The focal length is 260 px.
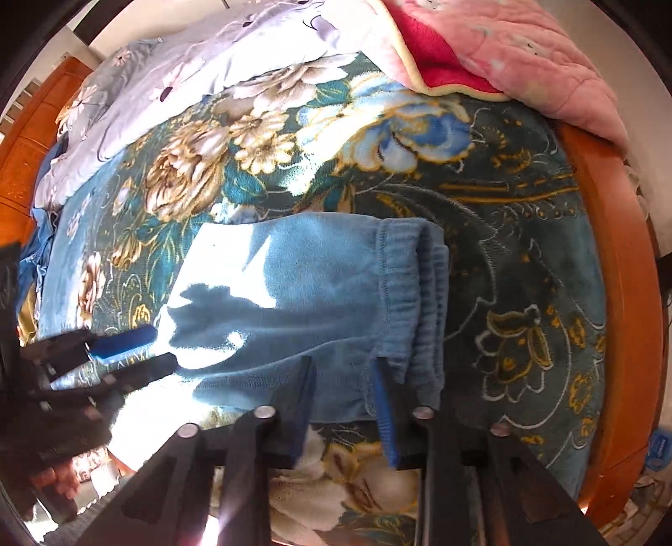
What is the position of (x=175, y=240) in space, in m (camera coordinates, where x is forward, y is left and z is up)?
(0.263, 0.202, 0.067)

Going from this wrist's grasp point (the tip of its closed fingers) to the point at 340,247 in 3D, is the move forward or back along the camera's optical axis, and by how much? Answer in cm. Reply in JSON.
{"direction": "forward", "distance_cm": 3.4}

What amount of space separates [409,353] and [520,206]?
0.174 meters

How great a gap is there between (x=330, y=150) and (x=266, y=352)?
0.670 ft

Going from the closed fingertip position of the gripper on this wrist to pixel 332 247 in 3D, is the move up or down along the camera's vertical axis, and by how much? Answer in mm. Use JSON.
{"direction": "up", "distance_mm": 68}

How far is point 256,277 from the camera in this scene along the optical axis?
18.4 cm

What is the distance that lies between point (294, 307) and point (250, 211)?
5.37 inches

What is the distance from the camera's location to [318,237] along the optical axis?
0.558ft

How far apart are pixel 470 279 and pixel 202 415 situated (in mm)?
269

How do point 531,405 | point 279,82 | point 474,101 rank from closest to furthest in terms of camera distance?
point 531,405 → point 474,101 → point 279,82

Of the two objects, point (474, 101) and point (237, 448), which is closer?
point (237, 448)

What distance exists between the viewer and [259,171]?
255 mm

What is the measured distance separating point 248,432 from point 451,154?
260 millimetres

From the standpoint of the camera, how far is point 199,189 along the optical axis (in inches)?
10.73

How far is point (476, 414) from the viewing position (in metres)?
0.161

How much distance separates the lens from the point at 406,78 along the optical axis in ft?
0.693

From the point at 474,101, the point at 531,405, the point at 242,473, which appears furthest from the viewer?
the point at 474,101

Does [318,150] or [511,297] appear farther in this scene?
[318,150]

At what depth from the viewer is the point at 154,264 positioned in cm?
26.5

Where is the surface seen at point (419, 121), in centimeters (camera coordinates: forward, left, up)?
(21.9, -8.3, 18.5)

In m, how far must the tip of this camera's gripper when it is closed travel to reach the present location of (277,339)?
0.060

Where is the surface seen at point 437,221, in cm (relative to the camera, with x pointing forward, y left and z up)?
(19.5, -7.8, 6.1)

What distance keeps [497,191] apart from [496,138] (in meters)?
0.076

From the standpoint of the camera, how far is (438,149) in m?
0.208

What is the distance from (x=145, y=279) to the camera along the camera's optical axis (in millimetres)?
264

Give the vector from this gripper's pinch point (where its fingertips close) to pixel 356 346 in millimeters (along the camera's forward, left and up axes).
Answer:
(24, -8, 6)

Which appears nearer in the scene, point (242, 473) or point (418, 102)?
point (242, 473)
